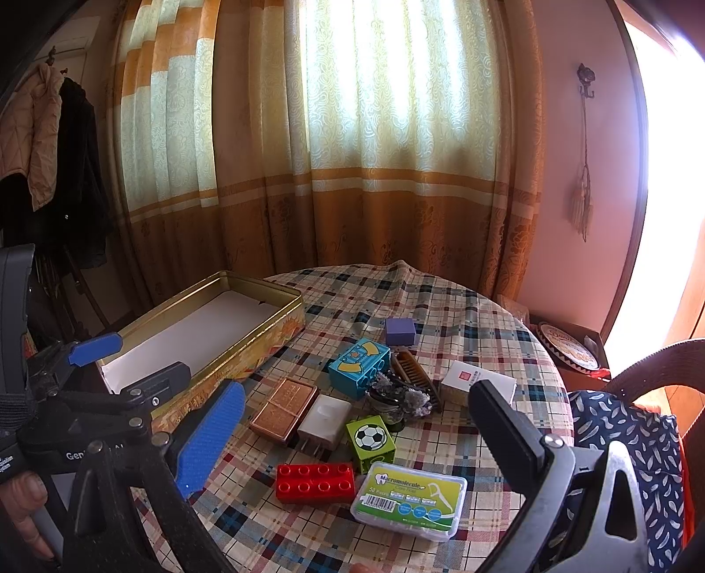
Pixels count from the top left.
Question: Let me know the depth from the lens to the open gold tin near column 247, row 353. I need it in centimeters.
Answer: approx. 29.0 centimeters

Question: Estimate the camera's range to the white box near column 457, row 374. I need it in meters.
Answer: approx. 0.263 meters

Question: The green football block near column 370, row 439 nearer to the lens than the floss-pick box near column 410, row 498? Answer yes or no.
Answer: no

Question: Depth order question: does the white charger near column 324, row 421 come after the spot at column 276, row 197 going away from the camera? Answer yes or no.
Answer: no

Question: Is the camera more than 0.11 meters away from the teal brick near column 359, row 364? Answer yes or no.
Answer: yes

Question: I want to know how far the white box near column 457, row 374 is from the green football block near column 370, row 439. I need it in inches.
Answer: approx. 4.6 inches

